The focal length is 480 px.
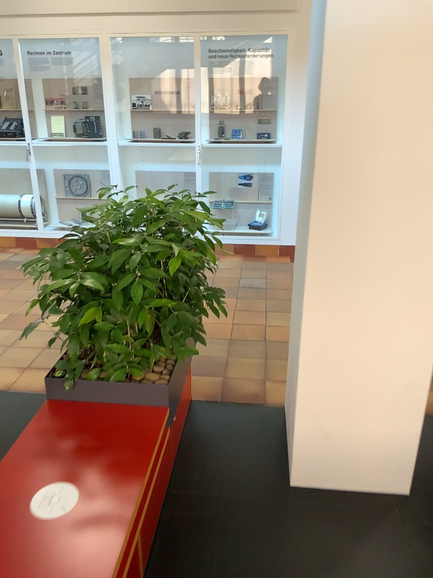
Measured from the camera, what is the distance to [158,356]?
78.0 inches

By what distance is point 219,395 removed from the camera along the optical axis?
2725 millimetres

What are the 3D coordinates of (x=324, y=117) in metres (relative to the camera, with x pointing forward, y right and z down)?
(1.52, 0.35, -0.53)

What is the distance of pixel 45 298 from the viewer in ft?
6.18

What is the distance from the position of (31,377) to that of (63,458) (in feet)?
4.61

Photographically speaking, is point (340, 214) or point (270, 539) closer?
point (340, 214)

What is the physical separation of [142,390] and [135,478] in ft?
1.34

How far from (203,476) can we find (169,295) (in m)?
0.82

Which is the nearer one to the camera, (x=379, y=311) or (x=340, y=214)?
(x=340, y=214)

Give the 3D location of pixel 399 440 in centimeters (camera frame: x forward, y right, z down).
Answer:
(192, 74, 63)

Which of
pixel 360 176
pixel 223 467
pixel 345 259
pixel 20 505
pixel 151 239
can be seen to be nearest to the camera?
pixel 20 505

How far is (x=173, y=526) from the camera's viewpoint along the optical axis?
6.16 feet

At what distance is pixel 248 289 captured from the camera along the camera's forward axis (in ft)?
13.8

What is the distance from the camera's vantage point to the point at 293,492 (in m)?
2.04

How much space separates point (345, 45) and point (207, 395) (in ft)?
6.27

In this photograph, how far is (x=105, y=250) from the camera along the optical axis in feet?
6.11

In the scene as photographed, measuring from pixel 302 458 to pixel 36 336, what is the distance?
6.90 ft

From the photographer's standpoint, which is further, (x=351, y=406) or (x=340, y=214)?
(x=351, y=406)

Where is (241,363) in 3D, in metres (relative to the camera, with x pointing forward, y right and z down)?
(3.03, 0.16, 0.51)

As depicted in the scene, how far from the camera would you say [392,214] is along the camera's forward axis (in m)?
1.60

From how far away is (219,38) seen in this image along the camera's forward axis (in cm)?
450

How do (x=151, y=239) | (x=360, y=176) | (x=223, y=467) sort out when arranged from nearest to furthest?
(x=360, y=176) < (x=151, y=239) < (x=223, y=467)

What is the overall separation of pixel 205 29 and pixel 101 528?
14.1ft
